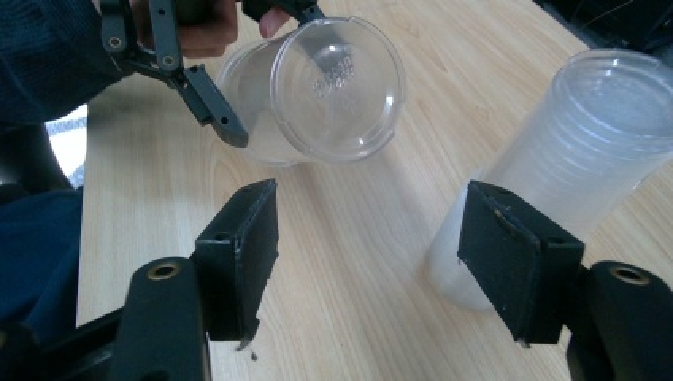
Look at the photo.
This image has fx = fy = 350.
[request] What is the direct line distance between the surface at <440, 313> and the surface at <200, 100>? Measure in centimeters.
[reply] About 22.1 cm.
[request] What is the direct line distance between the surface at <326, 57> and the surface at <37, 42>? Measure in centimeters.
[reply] About 23.2 cm.
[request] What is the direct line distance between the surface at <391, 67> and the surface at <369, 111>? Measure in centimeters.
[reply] About 1.8 cm.
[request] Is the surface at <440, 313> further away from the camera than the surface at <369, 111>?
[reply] Yes.
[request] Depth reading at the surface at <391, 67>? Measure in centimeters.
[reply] About 12.2 cm.
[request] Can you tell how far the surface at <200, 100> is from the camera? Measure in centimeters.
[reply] About 15.8 cm.
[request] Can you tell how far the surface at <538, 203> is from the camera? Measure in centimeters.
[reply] About 15.4 cm.
